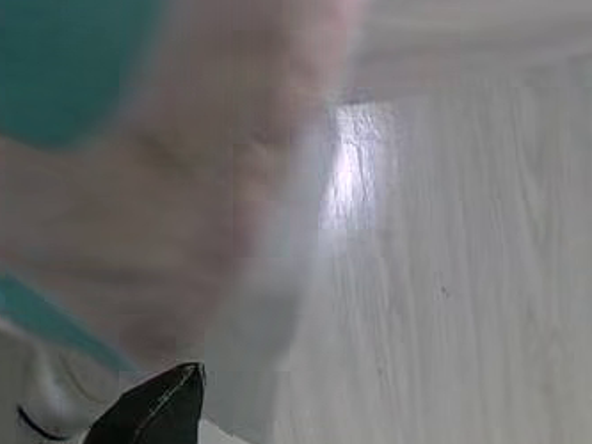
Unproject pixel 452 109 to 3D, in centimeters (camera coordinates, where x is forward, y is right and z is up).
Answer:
(63.4, 13.8, 9.9)

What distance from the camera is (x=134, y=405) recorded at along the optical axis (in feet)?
0.311

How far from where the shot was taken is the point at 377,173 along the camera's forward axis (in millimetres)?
636

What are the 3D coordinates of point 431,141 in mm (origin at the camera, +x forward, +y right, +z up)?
(637, 120, 72)

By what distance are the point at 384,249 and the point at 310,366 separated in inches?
5.02

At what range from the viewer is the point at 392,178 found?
638 mm

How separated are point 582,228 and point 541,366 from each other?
142 mm

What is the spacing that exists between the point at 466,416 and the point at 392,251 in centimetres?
18.1

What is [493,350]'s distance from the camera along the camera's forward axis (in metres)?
0.679

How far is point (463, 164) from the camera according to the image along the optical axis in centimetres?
64.6

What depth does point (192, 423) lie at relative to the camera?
0.355 feet

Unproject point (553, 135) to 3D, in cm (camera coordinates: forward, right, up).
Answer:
(65.4, 23.7, 8.0)

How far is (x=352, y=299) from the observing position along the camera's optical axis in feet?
2.149

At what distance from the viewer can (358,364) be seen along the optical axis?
2.168ft

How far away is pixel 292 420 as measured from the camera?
649 mm
